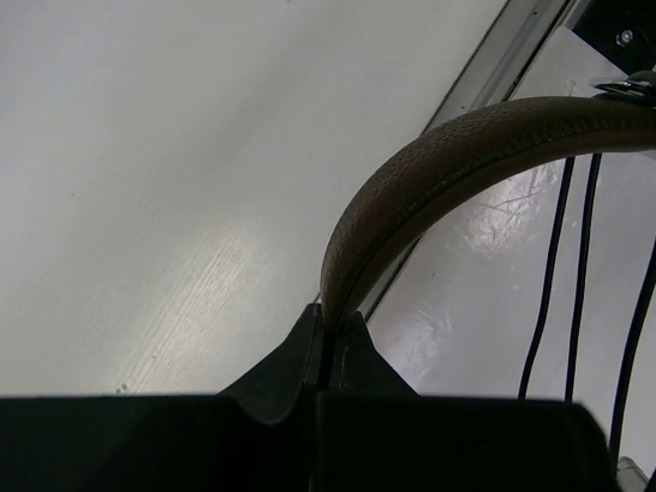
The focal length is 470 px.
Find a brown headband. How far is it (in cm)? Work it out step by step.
Position in the image: (451, 153)
Edge pixels: (324, 259), (615, 102)
Apparent size = sqrt((615 - 324)^2 + (259 - 102)^2) = 331 px
Physical size ≈ 8.1 cm
Depth = focal length * physical size / apparent size = 470 * 8.1 / 331 = 11.5 cm
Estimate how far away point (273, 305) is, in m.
0.352
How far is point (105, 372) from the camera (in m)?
0.338
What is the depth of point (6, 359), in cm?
33.0
